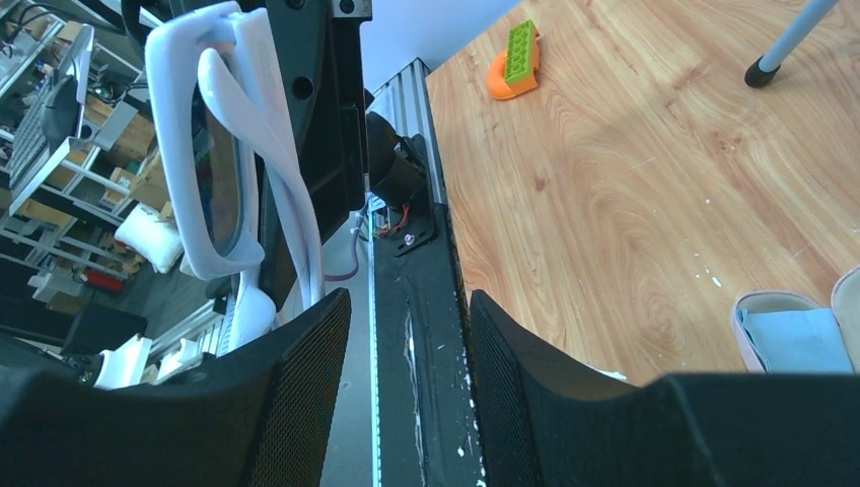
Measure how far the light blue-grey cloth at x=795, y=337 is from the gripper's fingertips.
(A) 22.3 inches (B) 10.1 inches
B
